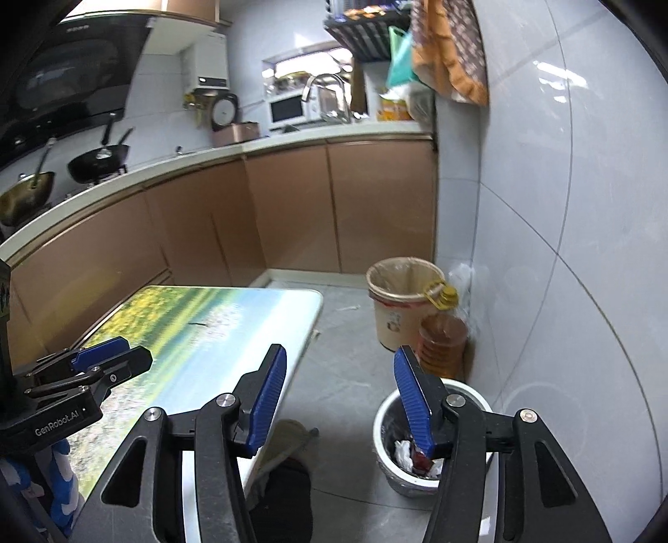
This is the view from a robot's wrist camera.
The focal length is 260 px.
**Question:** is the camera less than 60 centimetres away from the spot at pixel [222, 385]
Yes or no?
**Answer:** Yes

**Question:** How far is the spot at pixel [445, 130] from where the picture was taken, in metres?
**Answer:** The camera is 0.673 metres from the spot at pixel [445, 130].

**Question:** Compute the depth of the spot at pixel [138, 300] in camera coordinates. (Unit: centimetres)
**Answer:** The camera is 55.3 centimetres from the spot at pixel [138, 300].

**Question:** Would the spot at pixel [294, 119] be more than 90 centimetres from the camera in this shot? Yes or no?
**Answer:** Yes

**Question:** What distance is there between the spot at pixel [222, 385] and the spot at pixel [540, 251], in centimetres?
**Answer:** 50.9 centimetres

